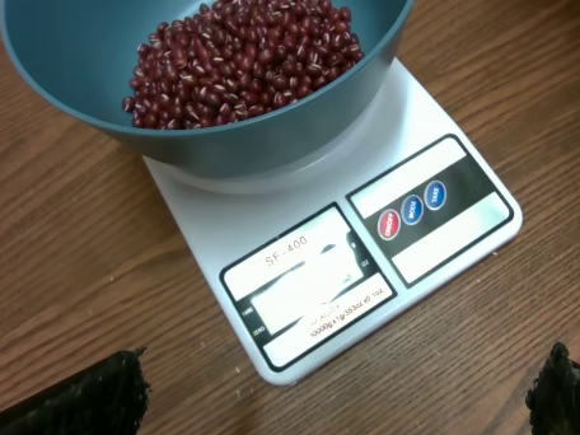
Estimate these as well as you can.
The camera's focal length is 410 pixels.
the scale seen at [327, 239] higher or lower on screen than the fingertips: higher
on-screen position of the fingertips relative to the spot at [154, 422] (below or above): above
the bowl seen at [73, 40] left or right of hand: left
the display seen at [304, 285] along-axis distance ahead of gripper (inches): 4
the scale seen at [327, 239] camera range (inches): 8
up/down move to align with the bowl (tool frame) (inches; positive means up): +3
